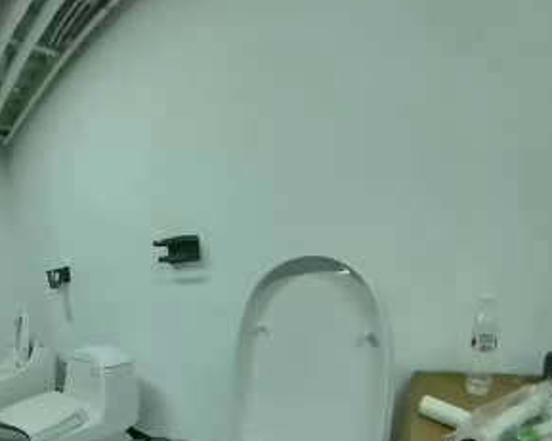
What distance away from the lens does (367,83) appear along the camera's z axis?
0.89m

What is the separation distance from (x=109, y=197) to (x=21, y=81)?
5.516 feet

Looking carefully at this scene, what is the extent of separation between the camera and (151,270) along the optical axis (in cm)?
120.4

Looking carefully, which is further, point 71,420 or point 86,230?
point 86,230

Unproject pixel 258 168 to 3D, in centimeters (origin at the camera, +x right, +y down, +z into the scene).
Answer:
(-5.3, -17.2, 102.0)

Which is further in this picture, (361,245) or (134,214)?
(134,214)

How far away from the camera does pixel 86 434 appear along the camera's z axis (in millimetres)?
735

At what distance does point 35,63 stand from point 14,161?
3.174 feet

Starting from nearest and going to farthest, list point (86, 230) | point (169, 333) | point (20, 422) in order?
point (20, 422)
point (169, 333)
point (86, 230)

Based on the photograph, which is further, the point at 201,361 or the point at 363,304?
the point at 201,361

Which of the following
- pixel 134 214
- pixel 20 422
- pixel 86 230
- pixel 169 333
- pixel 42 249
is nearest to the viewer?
pixel 20 422

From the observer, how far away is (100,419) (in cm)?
80.7

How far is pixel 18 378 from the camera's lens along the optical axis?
1129 millimetres

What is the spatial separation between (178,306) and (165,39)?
1.23 meters

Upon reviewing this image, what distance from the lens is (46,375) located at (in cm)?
130.9

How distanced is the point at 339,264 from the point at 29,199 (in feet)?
7.97

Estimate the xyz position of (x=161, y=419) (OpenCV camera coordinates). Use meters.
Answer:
(-0.491, 0.959, 1.108)

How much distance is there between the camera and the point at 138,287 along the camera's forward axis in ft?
4.03

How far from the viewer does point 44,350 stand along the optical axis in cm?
135.7

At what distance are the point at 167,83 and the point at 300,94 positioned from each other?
625 millimetres

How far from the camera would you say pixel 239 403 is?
0.66m

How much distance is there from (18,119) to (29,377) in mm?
2235

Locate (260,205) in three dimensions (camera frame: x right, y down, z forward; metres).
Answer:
(-0.049, -0.051, 1.008)
